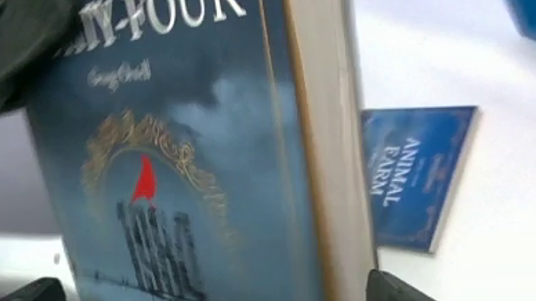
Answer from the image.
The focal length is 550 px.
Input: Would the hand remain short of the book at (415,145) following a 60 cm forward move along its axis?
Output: No.
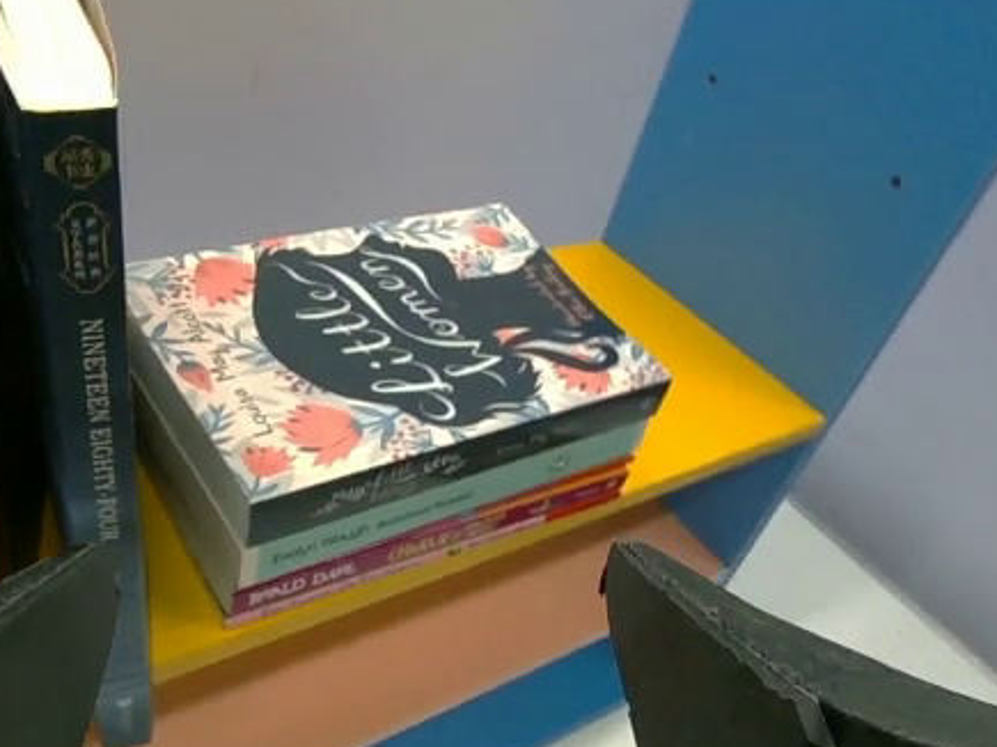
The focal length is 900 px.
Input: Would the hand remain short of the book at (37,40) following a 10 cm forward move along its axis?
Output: No.
